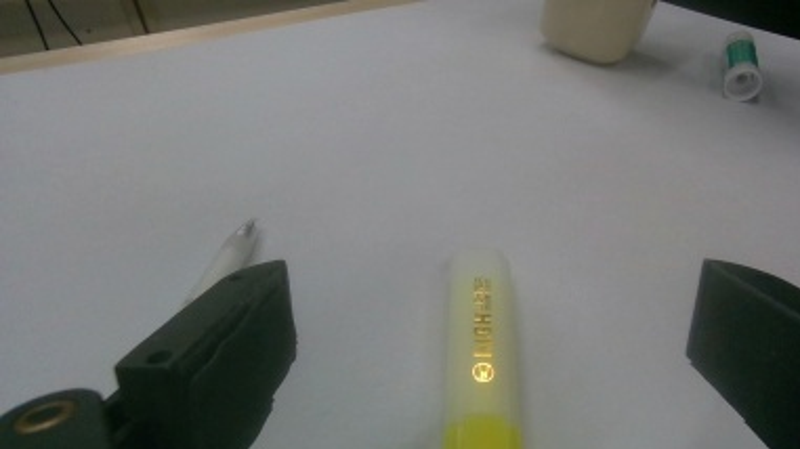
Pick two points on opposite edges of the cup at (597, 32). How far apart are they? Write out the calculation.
Real size ≈ 8.5 cm
Edges: (542, 32), (643, 32)
Size in pixels = 643 − 542 = 101 px
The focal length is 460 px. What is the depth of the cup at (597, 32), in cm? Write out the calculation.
Depth = focal length × real size ÷ size in pixels = 460 × 8.5 ÷ 101 = 38.7 cm
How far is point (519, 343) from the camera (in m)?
0.18
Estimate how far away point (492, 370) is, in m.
0.16
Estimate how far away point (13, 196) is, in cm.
22.5
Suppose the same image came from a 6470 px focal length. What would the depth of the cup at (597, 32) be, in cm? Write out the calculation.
Depth = focal length × real size ÷ size in pixels = 6470 × 8.5 ÷ 101 = 544.5 cm
